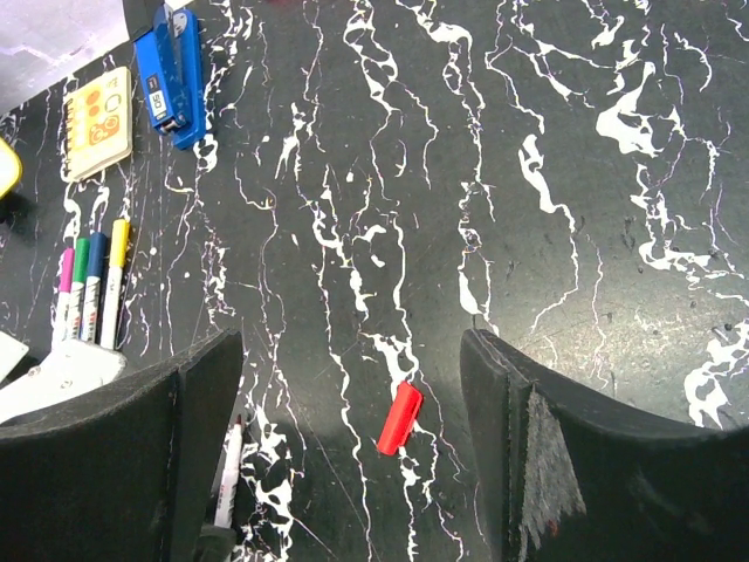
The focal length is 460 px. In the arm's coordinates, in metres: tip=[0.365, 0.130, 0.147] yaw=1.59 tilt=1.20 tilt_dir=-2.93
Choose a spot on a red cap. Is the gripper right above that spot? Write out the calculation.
Red cap: pixel (402, 418)
Going straight down, the gripper lands at: (456, 371)
Offset right in the image ≈ -0.030 m
Offset up in the image ≈ -0.025 m
Image right, in the arm's axes = (cos(yaw), sin(yaw)) = (cos(1.59), sin(1.59)) = (-0.019, 1.000)
Image up, in the arm's axes = (-sin(yaw), cos(yaw)) = (-1.000, -0.019)
Move = offset right × image right + offset up × image up = -0.030 × (-0.019, 1.000) + (-0.025) × (-1.000, -0.019) = (0.026, -0.030) m
New position = tip + move = (0.365, 0.130) + (0.026, -0.030) = (0.391, 0.100) m
Distance to move = √(0.026² + (-0.030)²) = 0.040 m
Lined up (within 0.02 m)? 0.040 ≥ 0.02, so no
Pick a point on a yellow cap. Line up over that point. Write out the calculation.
Yellow cap: pixel (121, 228)
Going straight down, the gripper lands at: (456, 371)
Offset right in the image ≈ -0.286 m
Offset up in the image ≈ 0.135 m
Image right, in the arm's axes = (cos(yaw), sin(yaw)) = (cos(1.59), sin(1.59)) = (-0.019, 1.000)
Image up, in the arm's axes = (-sin(yaw), cos(yaw)) = (-1.000, -0.019)
Move = offset right × image right + offset up × image up = -0.286 × (-0.019, 1.000) + 0.135 × (-1.000, -0.019) = (-0.130, -0.289) m
New position = tip + move = (0.365, 0.130) + (-0.130, -0.289) = (0.235, -0.159) m
Distance to move = √((-0.130)² + (-0.289)²) = 0.317 m
Already lined up (within 0.02 m)? 0.317 ≥ 0.02, so no
